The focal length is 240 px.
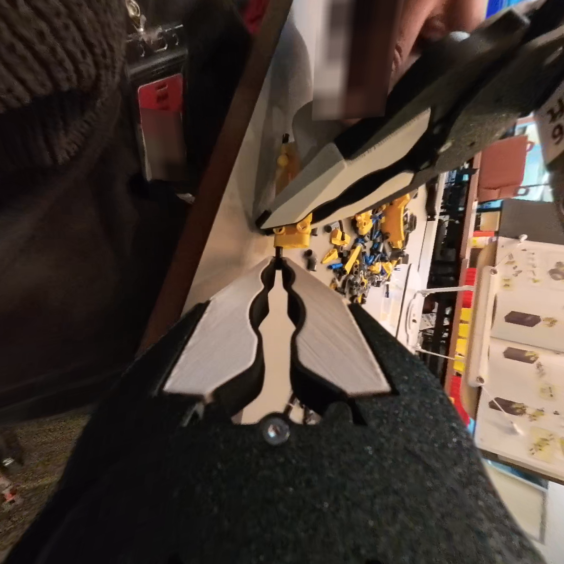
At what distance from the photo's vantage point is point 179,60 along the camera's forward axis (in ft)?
0.397

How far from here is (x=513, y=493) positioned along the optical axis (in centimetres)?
381.7

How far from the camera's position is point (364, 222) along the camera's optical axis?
0.268 m

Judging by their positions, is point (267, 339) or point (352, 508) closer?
point (352, 508)

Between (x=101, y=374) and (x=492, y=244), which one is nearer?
(x=101, y=374)

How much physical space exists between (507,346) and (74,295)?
57.2 centimetres

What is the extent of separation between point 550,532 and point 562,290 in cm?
598.9

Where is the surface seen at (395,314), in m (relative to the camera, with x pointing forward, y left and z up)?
(0.476, -0.229, -0.066)

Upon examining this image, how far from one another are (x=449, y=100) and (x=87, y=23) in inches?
5.17

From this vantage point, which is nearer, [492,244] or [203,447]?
[203,447]

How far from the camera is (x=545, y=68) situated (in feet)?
0.341

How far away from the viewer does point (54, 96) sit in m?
0.069

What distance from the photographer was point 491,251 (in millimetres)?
442

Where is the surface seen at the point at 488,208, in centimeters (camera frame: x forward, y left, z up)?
(212.5, -185.3, 66.1)

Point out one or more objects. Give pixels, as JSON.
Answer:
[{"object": "small black pin", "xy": [277, 256]}]

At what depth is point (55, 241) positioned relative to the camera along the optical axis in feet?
0.380

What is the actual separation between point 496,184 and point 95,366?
2.785m

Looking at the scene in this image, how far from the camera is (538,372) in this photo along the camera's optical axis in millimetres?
381
